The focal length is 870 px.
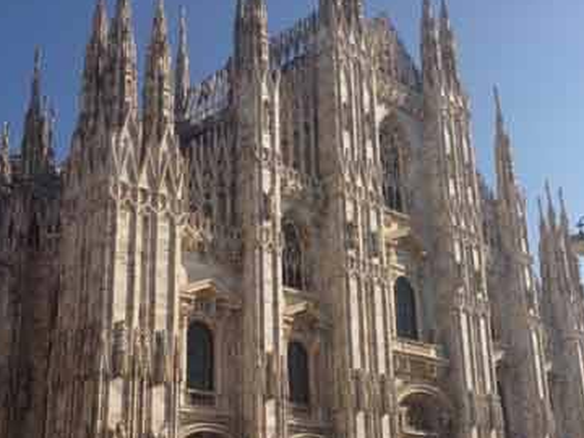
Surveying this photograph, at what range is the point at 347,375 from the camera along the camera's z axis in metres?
31.8

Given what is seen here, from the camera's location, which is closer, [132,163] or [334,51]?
[132,163]

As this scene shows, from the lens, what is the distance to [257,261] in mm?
30654

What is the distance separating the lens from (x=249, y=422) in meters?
28.6

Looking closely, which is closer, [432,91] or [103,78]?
[103,78]

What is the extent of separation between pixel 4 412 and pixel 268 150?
42.8 ft

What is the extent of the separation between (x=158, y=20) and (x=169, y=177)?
6449mm

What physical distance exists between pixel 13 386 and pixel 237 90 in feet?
45.4

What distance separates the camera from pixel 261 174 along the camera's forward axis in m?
32.2

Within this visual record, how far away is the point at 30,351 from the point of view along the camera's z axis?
3003cm

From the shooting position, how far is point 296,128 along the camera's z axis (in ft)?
121

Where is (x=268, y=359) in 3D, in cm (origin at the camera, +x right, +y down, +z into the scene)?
(-79, 473, 2922)

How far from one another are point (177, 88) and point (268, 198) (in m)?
14.0

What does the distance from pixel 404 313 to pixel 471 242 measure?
501 centimetres

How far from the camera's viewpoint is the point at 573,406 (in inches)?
1671

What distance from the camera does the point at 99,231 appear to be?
2713 cm

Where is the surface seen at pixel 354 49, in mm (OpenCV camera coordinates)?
(2793, -7536, 38888)

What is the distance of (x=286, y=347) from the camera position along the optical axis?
31445 millimetres

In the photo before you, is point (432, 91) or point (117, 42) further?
point (432, 91)

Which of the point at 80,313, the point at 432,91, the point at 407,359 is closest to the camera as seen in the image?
the point at 80,313

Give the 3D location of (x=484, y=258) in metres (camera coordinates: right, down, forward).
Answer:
(9.15, 1.89, 40.90)

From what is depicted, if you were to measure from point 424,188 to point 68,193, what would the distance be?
18.0 metres

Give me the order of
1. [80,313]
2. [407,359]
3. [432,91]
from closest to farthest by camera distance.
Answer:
[80,313] < [407,359] < [432,91]
